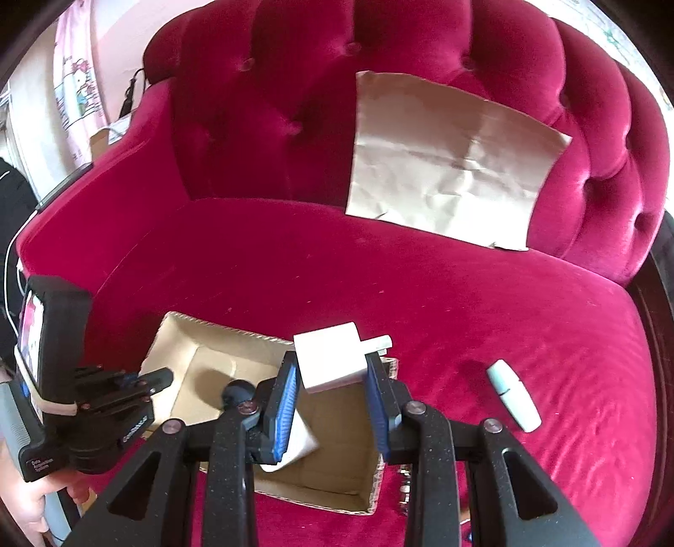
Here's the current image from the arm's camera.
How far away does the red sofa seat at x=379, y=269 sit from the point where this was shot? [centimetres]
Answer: 33 cm
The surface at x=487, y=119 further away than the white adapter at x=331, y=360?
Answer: Yes
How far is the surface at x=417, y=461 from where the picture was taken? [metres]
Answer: 0.05 m
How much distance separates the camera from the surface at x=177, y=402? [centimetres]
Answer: 22 cm
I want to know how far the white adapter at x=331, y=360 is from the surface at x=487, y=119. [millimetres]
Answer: 345 mm
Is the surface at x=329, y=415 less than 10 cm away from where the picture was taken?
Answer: No
